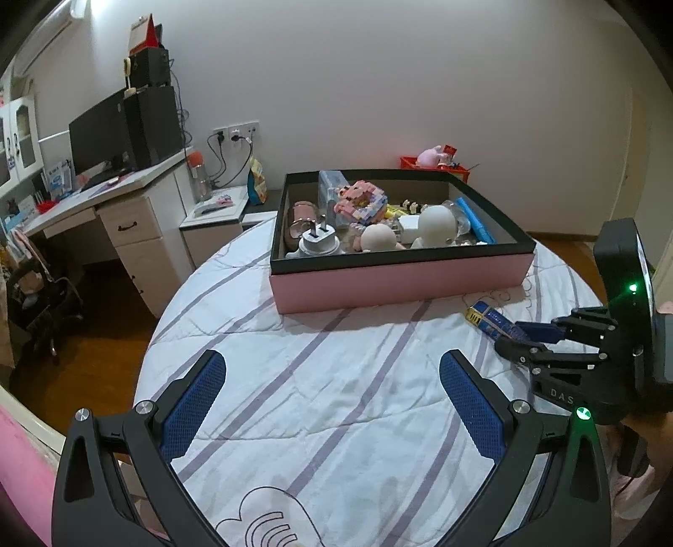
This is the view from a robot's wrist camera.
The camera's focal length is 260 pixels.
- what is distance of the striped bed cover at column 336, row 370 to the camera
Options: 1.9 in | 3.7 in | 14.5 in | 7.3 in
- 7.3 in
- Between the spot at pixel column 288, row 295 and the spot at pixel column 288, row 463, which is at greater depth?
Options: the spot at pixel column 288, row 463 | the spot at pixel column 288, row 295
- the spot at pixel column 288, row 295
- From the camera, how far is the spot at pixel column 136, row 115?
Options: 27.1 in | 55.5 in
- 27.1 in
